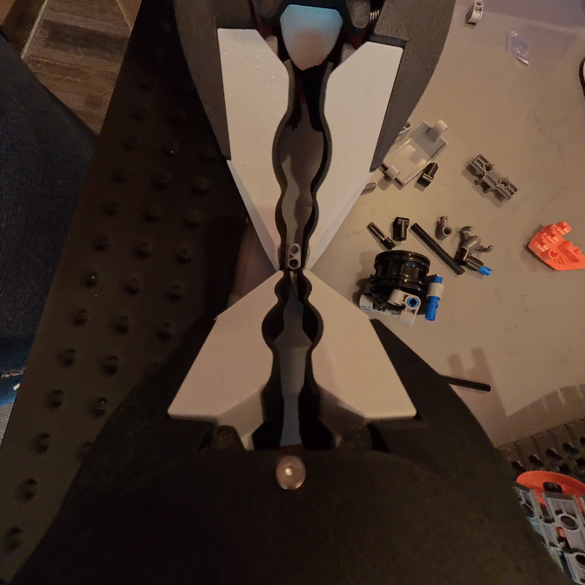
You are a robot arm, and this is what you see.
the surface at 389,368 depth (from camera):
0.075 meters.
the surface at 41,186 distance from lens:
0.146 meters.
the surface at 15,301 depth estimate:
0.143 meters.
the surface at 389,368–the surface at 15,301 distance:
0.195 meters.
3D distance between the surface at 302,362 and the surface at 41,186:
0.181 meters.
the surface at 124,46 z-depth:
1.398 meters.
deeper of the surface at 229,397 and the surface at 86,522:
The surface at 229,397.
